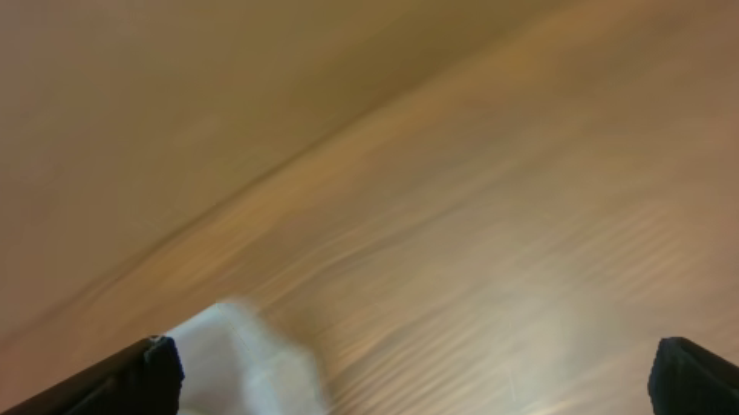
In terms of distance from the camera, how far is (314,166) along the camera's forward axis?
62.4cm

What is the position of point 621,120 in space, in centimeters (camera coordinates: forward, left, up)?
(49.1, -26.2, 9.0)

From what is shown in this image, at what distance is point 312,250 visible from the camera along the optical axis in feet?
1.888

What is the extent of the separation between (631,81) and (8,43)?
579 millimetres

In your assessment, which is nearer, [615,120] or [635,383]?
[635,383]

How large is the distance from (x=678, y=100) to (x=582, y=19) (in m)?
0.153

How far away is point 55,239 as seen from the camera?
2.038ft

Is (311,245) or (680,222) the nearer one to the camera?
(680,222)

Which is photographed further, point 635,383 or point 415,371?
point 415,371

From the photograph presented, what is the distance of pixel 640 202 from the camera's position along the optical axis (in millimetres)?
453

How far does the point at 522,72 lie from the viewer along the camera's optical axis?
561 millimetres

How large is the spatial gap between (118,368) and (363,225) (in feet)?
1.572

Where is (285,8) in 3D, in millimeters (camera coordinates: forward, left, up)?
(463, 78, 186)

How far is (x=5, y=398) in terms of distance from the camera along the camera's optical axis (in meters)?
0.662

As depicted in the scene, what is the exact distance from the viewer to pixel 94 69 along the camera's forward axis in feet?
1.500

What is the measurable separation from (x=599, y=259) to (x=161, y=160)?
0.471 meters

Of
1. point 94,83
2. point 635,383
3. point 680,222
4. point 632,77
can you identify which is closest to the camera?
point 635,383

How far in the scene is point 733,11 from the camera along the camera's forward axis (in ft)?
1.605

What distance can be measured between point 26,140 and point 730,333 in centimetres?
65.4

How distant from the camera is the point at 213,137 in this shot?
565 mm

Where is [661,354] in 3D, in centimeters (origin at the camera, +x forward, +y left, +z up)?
(8.9, -5.4, -2.7)

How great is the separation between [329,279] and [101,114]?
0.920ft

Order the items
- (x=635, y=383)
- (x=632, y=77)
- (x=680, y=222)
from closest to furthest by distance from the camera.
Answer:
1. (x=635, y=383)
2. (x=680, y=222)
3. (x=632, y=77)
